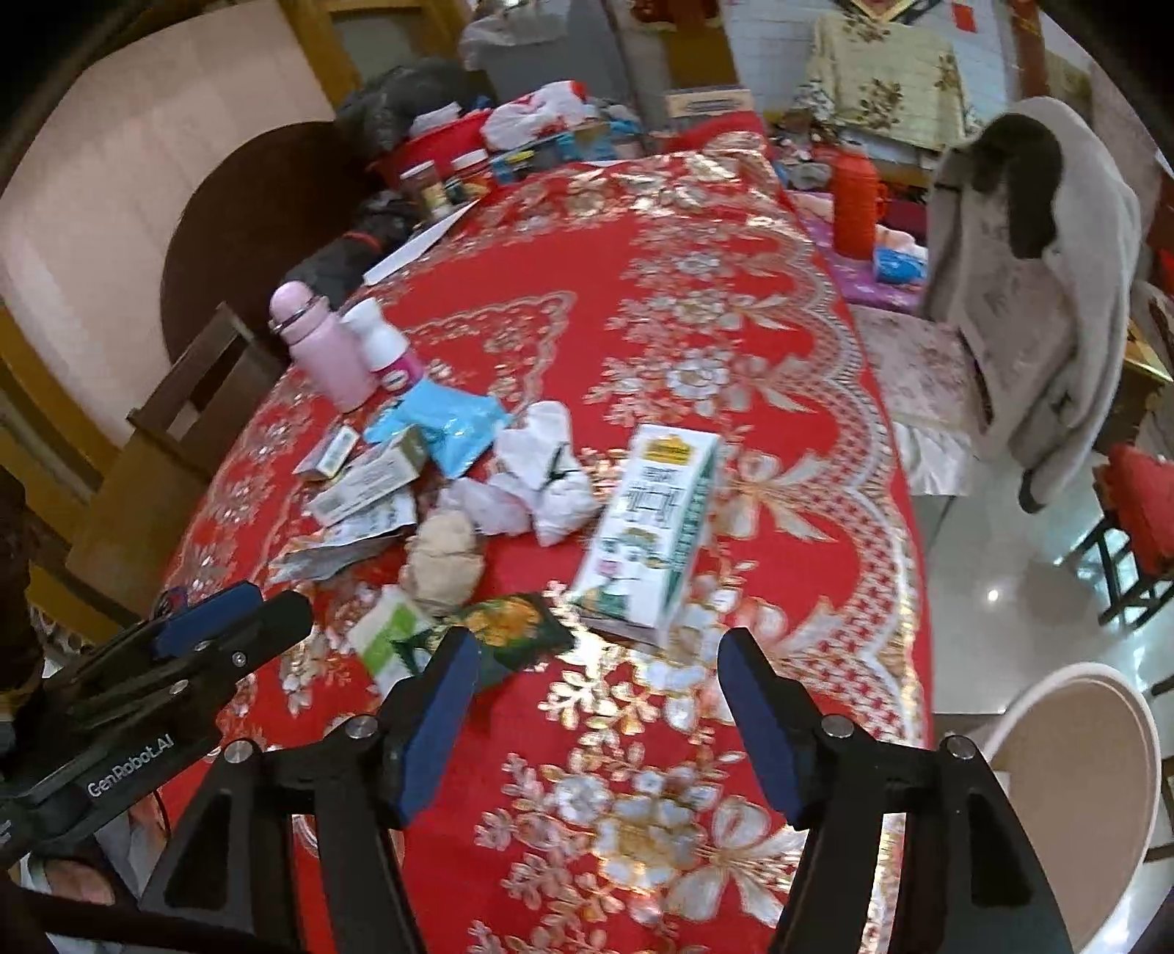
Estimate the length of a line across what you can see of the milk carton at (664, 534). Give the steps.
Physical size ≈ 5.2 cm
Edges: (604, 512), (699, 547)
Apparent size = √((699 − 604)² + (547 − 512)²) = 101 px
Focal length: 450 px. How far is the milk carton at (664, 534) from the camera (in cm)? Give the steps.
Depth = focal length × physical size ÷ apparent size = 450 × 5.2 ÷ 101 = 23.2 cm
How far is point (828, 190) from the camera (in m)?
1.497
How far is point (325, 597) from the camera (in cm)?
31.4
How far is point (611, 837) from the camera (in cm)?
17.9
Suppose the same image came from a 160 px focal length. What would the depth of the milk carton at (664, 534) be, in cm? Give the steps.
Depth = focal length × physical size ÷ apparent size = 160 × 5.2 ÷ 101 = 8.2 cm
